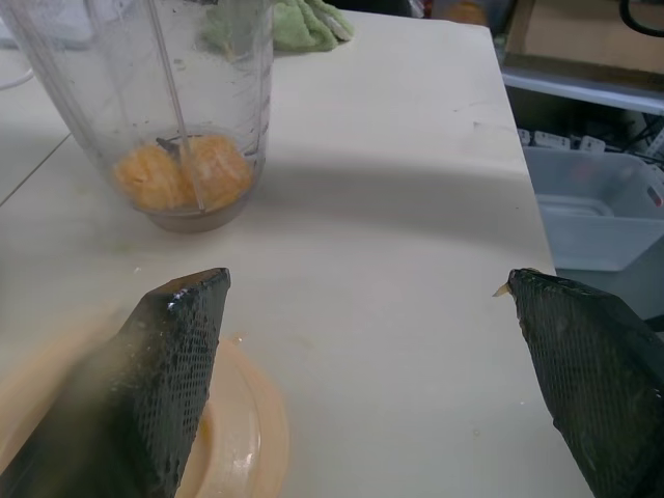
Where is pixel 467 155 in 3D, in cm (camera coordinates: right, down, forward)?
(12.2, -8.5, 36.2)

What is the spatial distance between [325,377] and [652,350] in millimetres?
170

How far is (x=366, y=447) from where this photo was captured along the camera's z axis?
0.631 ft

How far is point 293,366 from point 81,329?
0.12m

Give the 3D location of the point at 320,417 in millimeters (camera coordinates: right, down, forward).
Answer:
(-5, 82, 199)

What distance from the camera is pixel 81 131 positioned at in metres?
0.21

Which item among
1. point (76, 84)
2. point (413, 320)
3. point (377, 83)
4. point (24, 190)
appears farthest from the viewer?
point (377, 83)

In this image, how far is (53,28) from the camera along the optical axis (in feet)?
0.53

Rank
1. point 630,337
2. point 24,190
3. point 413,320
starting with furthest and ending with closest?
1. point 24,190
2. point 413,320
3. point 630,337

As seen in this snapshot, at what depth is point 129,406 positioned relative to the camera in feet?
0.18

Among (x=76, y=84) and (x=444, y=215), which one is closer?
(x=76, y=84)

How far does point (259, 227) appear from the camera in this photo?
0.29m

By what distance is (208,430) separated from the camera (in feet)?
0.59

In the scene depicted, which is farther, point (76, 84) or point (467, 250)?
point (467, 250)

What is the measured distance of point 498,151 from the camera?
37.0cm

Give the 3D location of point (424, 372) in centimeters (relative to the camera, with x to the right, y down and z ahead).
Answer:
(5.1, 6.7, 22.1)

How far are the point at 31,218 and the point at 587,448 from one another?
333mm

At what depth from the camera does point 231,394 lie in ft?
0.63

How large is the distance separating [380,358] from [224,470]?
97 mm

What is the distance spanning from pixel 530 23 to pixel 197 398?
1.38m

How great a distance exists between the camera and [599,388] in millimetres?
66

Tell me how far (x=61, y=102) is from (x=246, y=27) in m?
0.10
